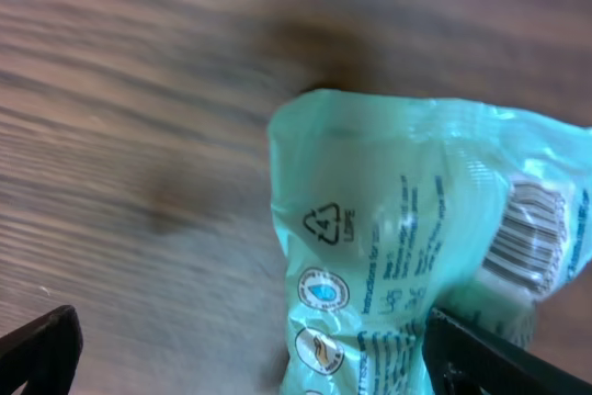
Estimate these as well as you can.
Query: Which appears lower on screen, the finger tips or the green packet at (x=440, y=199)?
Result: the finger tips
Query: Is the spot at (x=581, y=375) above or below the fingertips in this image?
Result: below
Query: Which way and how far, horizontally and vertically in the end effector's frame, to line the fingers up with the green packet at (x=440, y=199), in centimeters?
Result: 4.6 right, 3.5 up
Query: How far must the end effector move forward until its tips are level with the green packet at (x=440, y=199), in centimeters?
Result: 0.6
